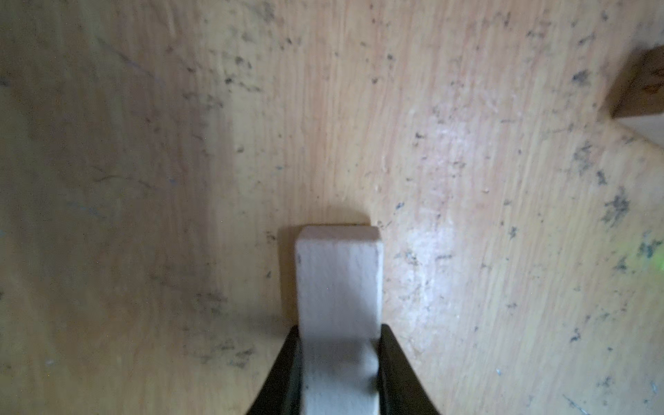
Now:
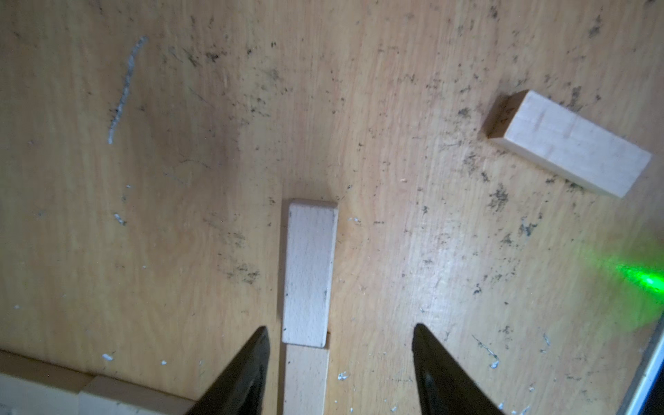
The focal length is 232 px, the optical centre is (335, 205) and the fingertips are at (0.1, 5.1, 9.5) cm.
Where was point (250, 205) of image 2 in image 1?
[234, 246]
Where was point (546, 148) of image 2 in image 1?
out of view
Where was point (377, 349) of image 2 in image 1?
out of view
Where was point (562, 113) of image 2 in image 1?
out of view
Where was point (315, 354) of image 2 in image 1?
out of view
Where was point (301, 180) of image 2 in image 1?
[319, 199]
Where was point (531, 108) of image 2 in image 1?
out of view
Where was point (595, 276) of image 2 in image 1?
out of view
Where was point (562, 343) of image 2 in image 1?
out of view
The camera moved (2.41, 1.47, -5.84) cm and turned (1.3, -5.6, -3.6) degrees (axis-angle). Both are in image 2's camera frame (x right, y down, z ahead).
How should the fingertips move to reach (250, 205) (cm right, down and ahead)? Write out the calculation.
In image 1: (234, 246)
Lens distortion: small
Corrected for the turn = (234, 246) rotated by (-1.3, 5.6, 3.6) degrees = (257, 244)
Shift in y = 244 - 205 = 39 px
Pixels from centre = 244 - 205 = 39 px
Depth = (focal length · move down - pixels from centre · move ahead) / shift = (232 · 1.47 - 39 · (-5.84)) / 39 = (341.04 - (-227.76)) / 39 = 568.8 / 39 = 14.6 cm
Right of the camera = (x - centre x) · depth / focal length = (250 - 335) · 14.6 / 232 = -5.3 cm
Down from the camera = (y - centre y) · depth / focal length = (205 - 205) · 14.6 / 232 = 0.0 cm
Offset = (right, down, depth) - fingertips = (-5.3, 0.0, 14.6) - (0.1, 5.1, 9.5) = (-5.4, -5.1, 5.1) cm
Between the fingers? no
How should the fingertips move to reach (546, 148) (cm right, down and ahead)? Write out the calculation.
In image 1: out of view, so can't triangulate
Depth ≈ 12.2 cm
Right of the camera ≈ 11.1 cm
Down from the camera ≈ -2.8 cm
Offset = (right, down, depth) - fingertips = (11.1, -2.8, 12.2) - (0.1, 5.1, 9.5) = (11.0, -7.9, 2.7) cm
Between the fingers? no
